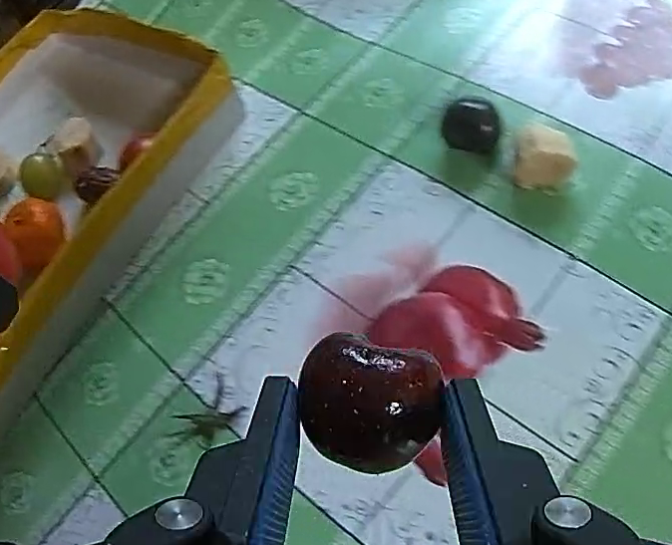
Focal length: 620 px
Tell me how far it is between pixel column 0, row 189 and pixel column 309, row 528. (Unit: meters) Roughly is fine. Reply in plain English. Pixel column 0, row 189 and pixel column 309, row 528 sit about 0.27m from each other.
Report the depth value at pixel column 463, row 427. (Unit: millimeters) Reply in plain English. In camera coordinates, pixel column 463, row 427 has a depth of 104mm.
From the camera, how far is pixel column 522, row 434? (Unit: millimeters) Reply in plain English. Pixel column 522, row 434 has a depth from the camera of 209mm.
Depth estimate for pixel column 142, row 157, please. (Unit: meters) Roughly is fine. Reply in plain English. Measured from the camera, pixel column 142, row 157 is 0.26m away.
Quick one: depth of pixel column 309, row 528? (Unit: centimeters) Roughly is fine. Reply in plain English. Pixel column 309, row 528 appears at a camera distance of 21cm.
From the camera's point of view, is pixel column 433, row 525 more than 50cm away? nope
